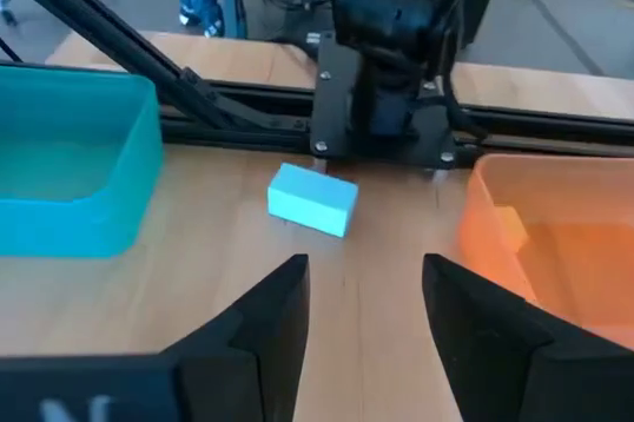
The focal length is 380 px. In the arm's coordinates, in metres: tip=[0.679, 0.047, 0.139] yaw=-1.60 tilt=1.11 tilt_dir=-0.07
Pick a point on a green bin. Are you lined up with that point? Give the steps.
Green bin: at (55, 164)
Spot straight below the gripper: (340, 412)
Gap right in the image ≈ -0.237 m
Gap up in the image ≈ 0.177 m
Image right, in the arm's axes = (cos(yaw), sin(yaw)) = (cos(-1.60), sin(-1.60)) = (-0.029, -1.000)
Image up, in the arm's axes = (-sin(yaw), cos(yaw)) = (1.000, -0.029)
Move = gap right × image right + gap up × image up = -0.237 × (-0.029, -1.000) + 0.177 × (1.000, -0.029) = (0.184, 0.232) m
Target = tip + move = (0.679, 0.047) + (0.184, 0.232) = (0.863, 0.279) m
Distance to move = √(0.184² + 0.232²) = 0.296 m
Lined up (within 0.02 m)? 0.296 ≥ 0.02, so no
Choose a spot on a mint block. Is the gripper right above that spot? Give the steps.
Mint block: at (311, 198)
Spot straight below the gripper: (340, 412)
Gap right in the image ≈ -0.023 m
Gap up in the image ≈ 0.136 m
Image right, in the arm's axes = (cos(yaw), sin(yaw)) = (cos(-1.60), sin(-1.60)) = (-0.029, -1.000)
Image up, in the arm's axes = (-sin(yaw), cos(yaw)) = (1.000, -0.029)
Move = gap right × image right + gap up × image up = -0.023 × (-0.029, -1.000) + 0.136 × (1.000, -0.029) = (0.137, 0.019) m
Target = tip + move = (0.679, 0.047) + (0.137, 0.019) = (0.816, 0.066) m
Distance to move = √(0.137² + 0.019²) = 0.138 m
Lined up (within 0.02 m)? 0.138 ≥ 0.02, so no
